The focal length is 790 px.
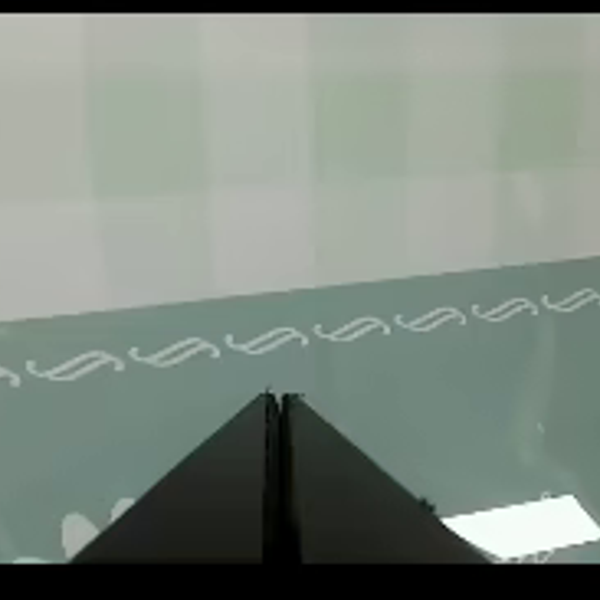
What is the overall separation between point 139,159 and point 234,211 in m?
0.04

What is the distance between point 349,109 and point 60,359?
139 mm

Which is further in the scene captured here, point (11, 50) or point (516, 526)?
point (516, 526)

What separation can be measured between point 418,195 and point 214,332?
0.10m

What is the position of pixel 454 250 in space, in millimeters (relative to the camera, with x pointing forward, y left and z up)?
(322, -63, 20)

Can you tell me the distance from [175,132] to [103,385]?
9.3cm

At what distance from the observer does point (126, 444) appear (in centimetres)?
28.7

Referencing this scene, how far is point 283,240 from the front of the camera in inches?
11.61

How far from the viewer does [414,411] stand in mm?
328

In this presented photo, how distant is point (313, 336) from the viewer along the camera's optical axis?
12.04 inches

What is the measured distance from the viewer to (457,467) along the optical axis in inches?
13.43

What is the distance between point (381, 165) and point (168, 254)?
0.09m

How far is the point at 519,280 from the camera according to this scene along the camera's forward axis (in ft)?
1.10

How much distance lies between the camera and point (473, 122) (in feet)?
1.03

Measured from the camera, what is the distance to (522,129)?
1.061ft

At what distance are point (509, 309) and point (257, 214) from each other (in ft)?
0.40

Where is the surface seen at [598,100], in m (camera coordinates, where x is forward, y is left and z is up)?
(0.334, -0.126, 0.084)

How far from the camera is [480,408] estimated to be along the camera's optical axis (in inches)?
13.38

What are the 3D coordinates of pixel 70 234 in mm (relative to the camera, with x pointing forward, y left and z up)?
(267, 78, 22)

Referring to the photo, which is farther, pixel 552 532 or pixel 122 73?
pixel 552 532
